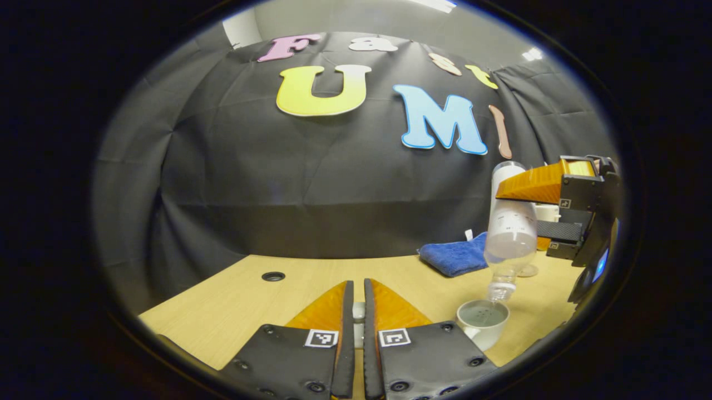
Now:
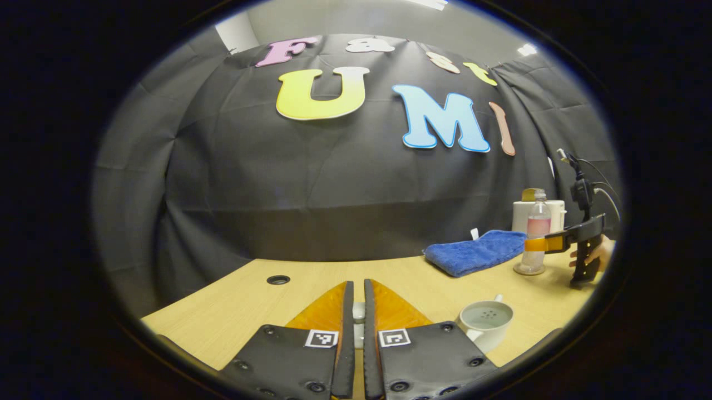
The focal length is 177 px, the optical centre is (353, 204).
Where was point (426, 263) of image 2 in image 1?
[421, 262]
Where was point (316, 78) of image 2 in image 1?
[317, 74]
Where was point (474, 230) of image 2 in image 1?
[468, 231]
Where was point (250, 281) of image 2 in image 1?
[245, 278]
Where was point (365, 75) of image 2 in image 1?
[366, 74]
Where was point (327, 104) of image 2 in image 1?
[328, 101]
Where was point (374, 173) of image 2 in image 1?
[371, 171]
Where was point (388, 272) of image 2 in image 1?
[383, 271]
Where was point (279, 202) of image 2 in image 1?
[276, 198]
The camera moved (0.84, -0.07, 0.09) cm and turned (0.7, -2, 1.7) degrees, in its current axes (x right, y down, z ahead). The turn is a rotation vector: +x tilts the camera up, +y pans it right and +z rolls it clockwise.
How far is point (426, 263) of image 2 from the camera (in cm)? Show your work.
In image 1: (421, 262)
Lens distortion: too large to triangulate
Depth by eye ≈ 46.8 cm
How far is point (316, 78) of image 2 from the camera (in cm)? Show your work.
In image 1: (317, 74)
Lens distortion: too large to triangulate
Depth by eye ≈ 51.8 cm
